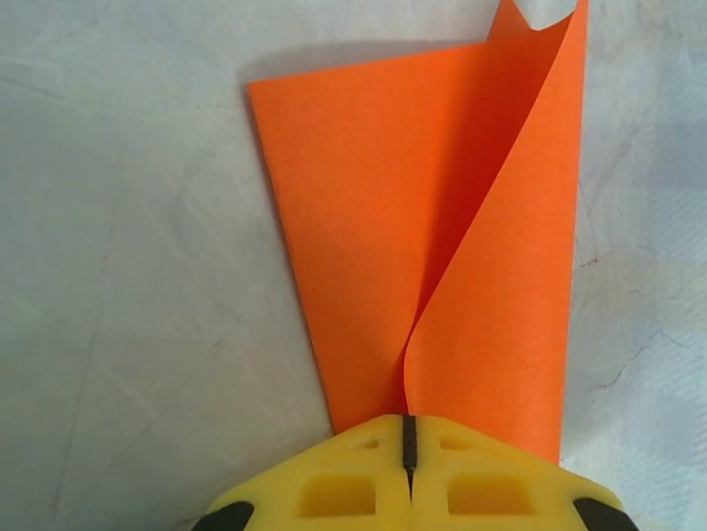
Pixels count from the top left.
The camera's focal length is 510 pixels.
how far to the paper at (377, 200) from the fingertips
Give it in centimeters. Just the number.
4.5
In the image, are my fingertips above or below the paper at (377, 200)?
below
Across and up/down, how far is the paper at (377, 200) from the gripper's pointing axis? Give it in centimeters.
left by 0.5 and up by 4.4
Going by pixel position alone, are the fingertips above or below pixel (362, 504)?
above
